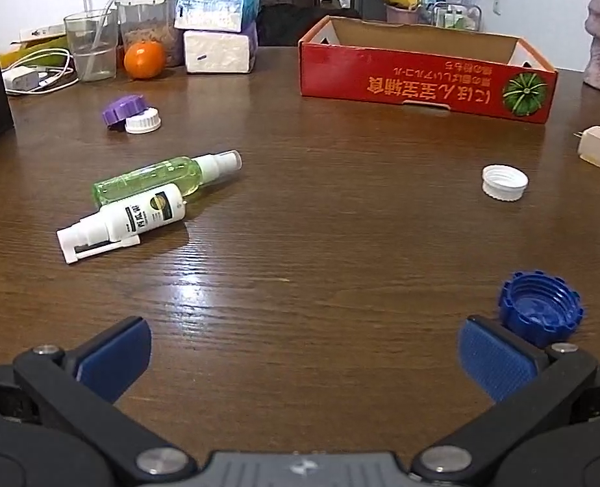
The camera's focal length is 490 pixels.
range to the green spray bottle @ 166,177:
376 millimetres.
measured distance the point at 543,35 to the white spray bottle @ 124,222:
1722 millimetres.
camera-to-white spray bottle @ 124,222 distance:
337 millimetres.
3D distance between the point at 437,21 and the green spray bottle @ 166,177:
2123 millimetres.
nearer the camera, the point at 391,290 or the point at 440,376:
The point at 440,376.
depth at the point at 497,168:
426 millimetres.
